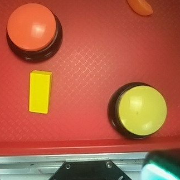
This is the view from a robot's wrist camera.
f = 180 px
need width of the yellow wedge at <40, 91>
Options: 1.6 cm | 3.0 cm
3.0 cm

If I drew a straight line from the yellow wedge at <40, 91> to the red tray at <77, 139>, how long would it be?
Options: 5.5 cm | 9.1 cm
9.1 cm

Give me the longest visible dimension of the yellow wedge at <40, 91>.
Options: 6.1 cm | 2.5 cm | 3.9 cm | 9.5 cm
6.1 cm

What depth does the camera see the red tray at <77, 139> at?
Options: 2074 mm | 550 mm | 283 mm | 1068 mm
283 mm

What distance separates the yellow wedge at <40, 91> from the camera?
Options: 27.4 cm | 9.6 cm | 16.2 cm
27.4 cm

